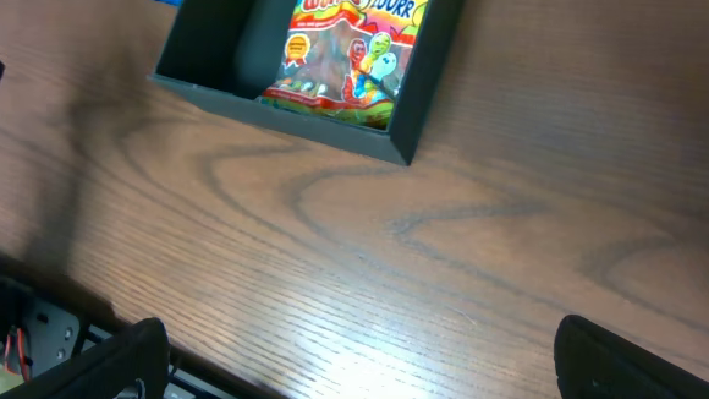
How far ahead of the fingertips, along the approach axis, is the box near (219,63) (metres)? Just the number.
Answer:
0.308
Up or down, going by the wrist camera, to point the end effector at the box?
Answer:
up
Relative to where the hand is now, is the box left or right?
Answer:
left
